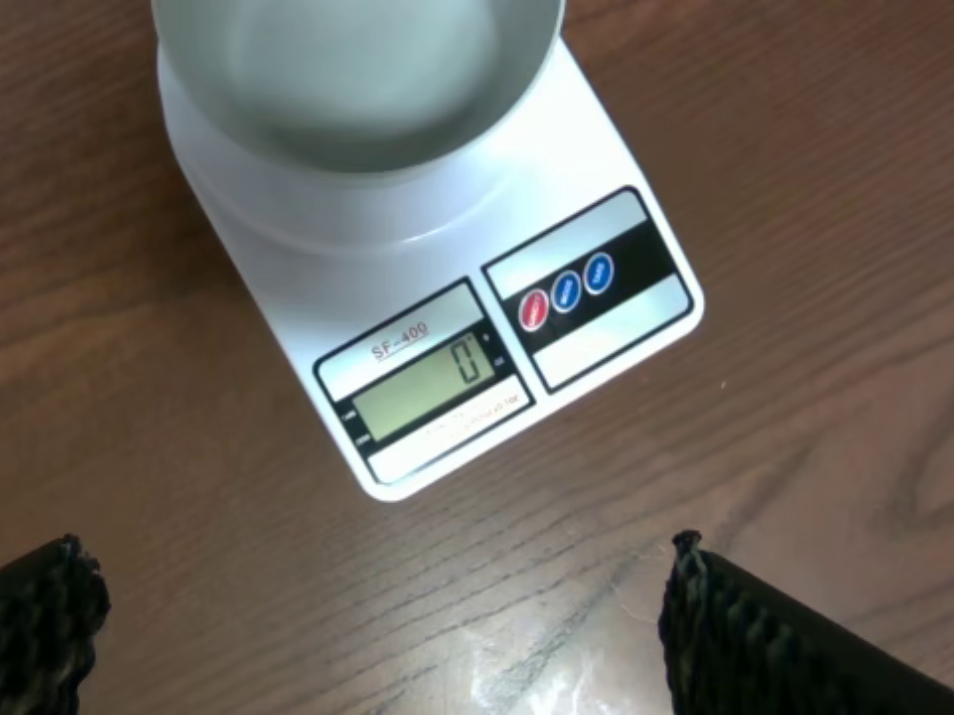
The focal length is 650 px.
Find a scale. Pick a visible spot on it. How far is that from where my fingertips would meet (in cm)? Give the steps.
Where the fingertips would meet: pixel (382, 586), depth ≈ 9.5 cm
Scale: pixel (474, 281), depth ≈ 24.3 cm
Forward = object depth - fingertip depth = 24.3 - 9.5 = 14.8 cm
Right of the fingertips ≈ 3.3 cm
Down from the fingertips ≈ -6.3 cm
Total distance = √(forward² + right² + down²) = √(14.8² + 3.3² + (-6.3)²) = 16.4 cm
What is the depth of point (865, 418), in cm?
26.3
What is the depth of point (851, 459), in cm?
26.2
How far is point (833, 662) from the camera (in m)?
0.067
